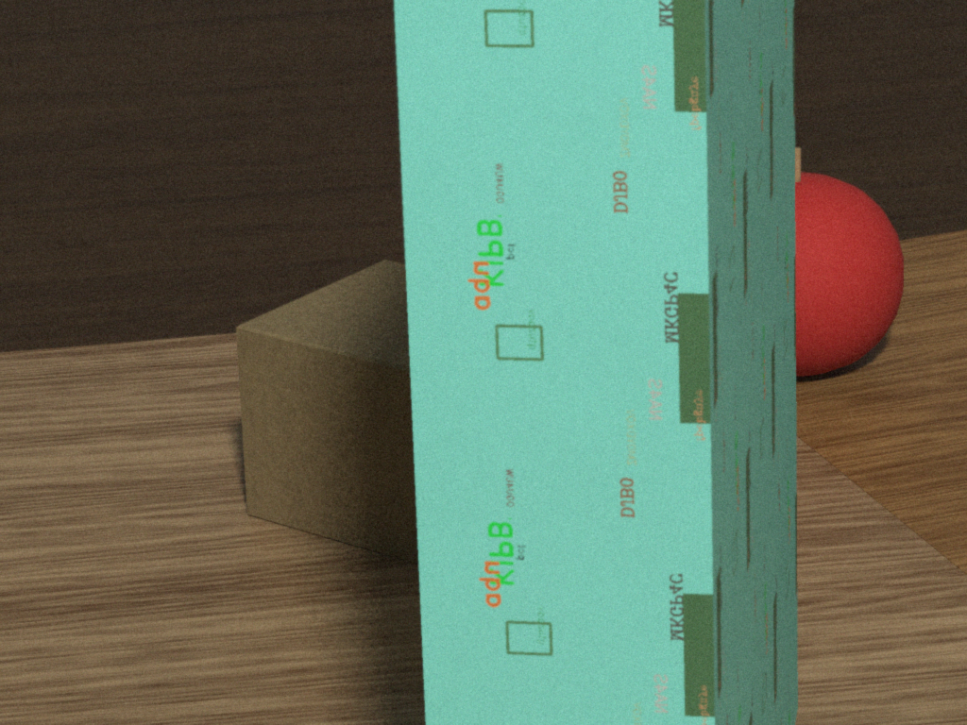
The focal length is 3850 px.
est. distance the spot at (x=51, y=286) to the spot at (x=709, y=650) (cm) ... 321.6
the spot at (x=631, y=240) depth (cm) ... 72.1
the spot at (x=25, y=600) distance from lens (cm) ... 104.8
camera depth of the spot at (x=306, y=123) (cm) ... 441.4
